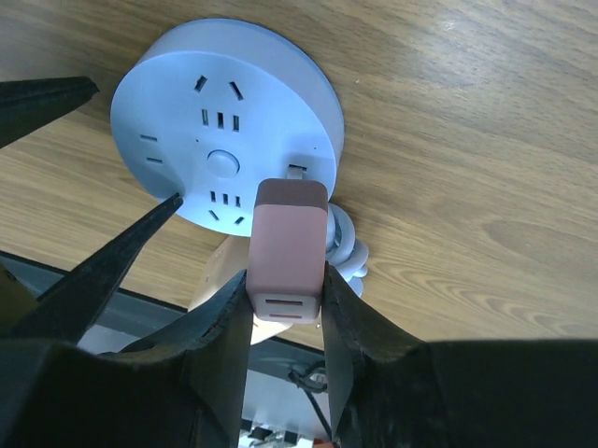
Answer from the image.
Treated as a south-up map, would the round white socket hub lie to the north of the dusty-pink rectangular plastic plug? no
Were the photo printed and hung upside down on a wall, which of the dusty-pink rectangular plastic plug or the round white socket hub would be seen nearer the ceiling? the dusty-pink rectangular plastic plug
